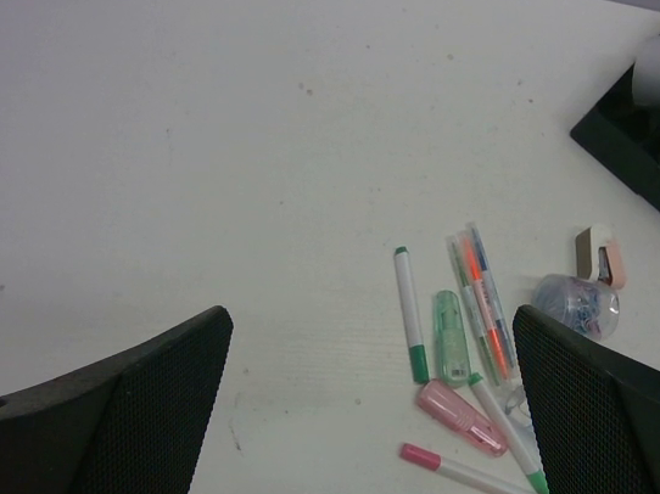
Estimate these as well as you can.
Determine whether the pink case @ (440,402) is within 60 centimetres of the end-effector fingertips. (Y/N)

Y

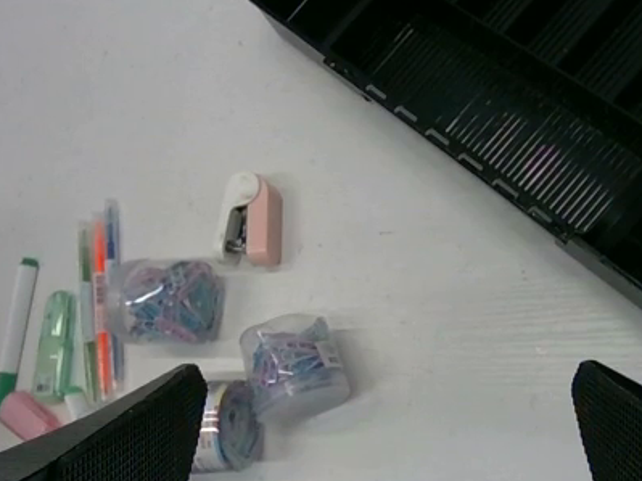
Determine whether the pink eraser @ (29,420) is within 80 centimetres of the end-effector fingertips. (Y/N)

Y

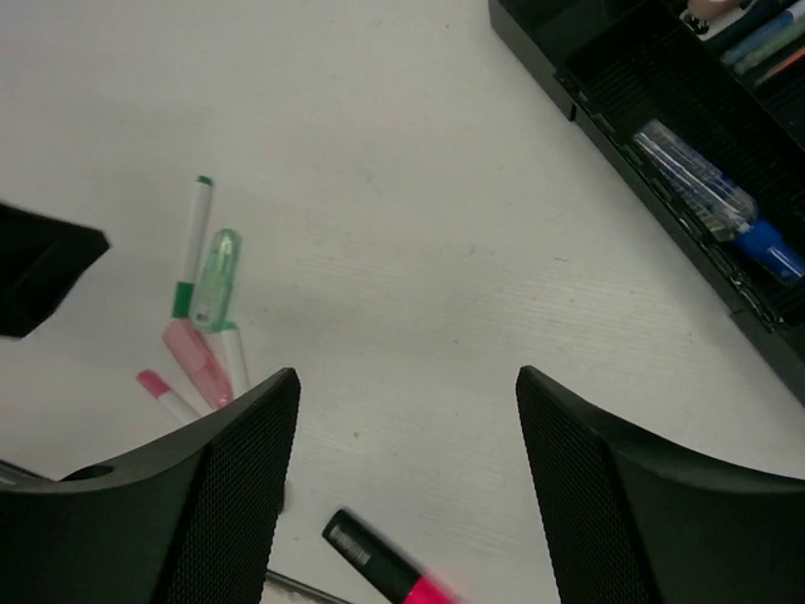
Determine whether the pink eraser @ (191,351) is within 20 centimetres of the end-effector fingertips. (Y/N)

N

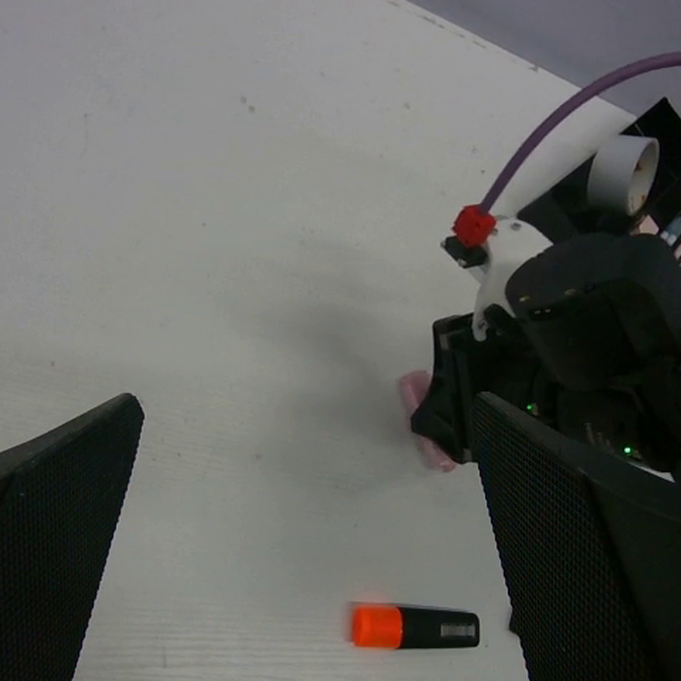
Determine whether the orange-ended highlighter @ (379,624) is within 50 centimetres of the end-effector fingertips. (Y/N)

Y

